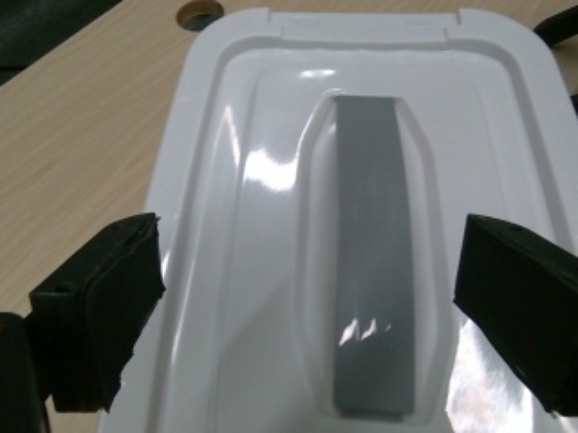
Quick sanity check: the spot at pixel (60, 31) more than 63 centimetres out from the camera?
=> yep
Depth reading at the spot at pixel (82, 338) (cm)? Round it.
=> around 7 centimetres
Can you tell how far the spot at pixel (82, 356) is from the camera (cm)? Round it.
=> around 7 centimetres
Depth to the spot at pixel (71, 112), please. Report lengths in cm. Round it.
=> around 34 centimetres
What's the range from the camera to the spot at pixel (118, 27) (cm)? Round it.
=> around 39 centimetres
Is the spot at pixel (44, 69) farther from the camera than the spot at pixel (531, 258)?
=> yep
